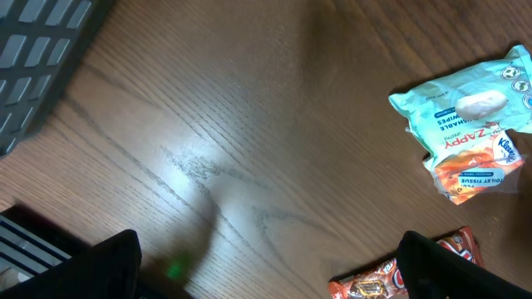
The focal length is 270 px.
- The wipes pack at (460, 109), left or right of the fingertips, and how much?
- 17.5 centimetres to the right
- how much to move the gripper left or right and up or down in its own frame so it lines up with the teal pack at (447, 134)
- 16.3 centimetres to the right, 2.2 centimetres down
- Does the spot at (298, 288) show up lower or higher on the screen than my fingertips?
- lower
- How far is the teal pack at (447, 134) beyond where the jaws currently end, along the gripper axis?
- about 15.5 centimetres
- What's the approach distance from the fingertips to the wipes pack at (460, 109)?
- about 16.4 centimetres
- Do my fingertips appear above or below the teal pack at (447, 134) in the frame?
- below
